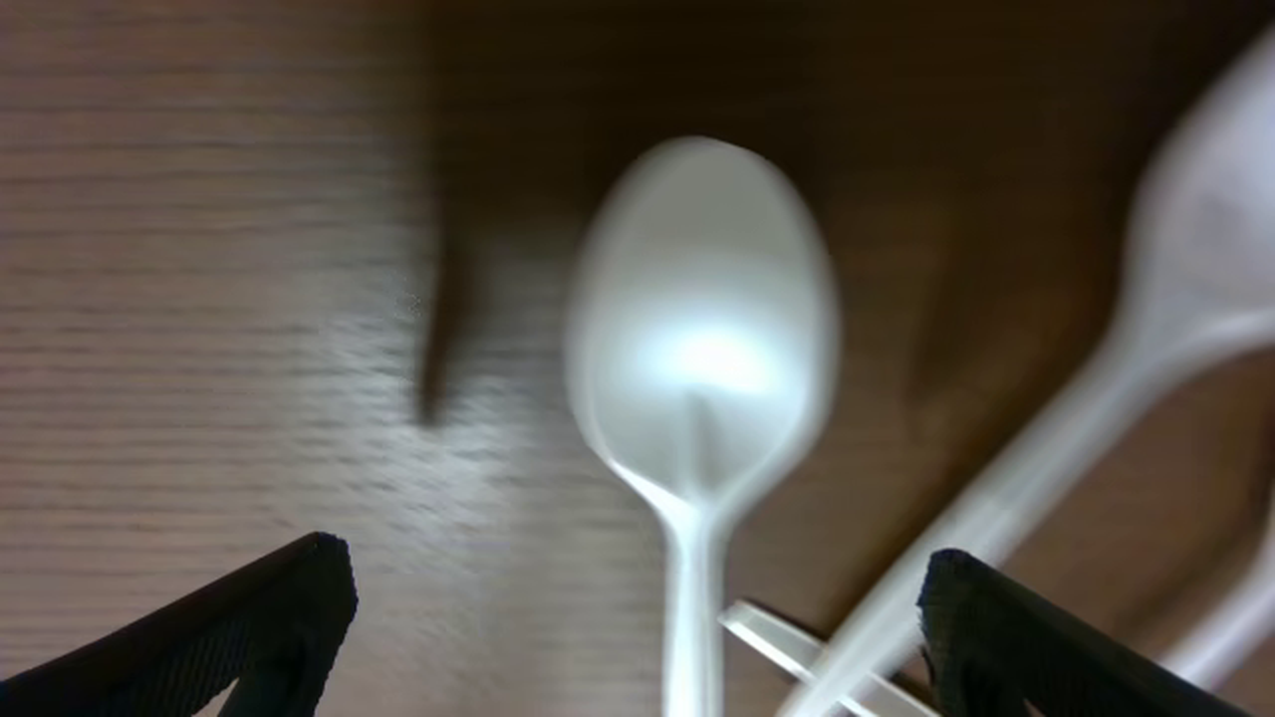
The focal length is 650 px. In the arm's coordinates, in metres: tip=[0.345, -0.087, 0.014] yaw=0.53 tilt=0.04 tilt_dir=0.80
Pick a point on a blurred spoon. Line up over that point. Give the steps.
Blurred spoon: at (698, 379)
Where the gripper would land: (625, 484)
Gap right in the image: about 0.011 m
Gap up in the image: about 0.023 m
Image right, in the arm's axes = (cos(yaw), sin(yaw)) = (cos(0.53), sin(0.53)) = (0.863, 0.506)
Image up, in the arm's axes = (-sin(yaw), cos(yaw)) = (-0.506, 0.863)
Move = gap right * image right + gap up * image up = 0.011 * (0.863, 0.506) + 0.023 * (-0.506, 0.863) = (-0.002, 0.025) m
New position = tip + move = (0.345, -0.087) + (-0.002, 0.025) = (0.343, -0.062) m
Length of the move = sqrt((-0.002)^2 + 0.025^2) = 0.025 m
Lined up to begin with (within 0.02 m)? 0.025 >= 0.02, so no
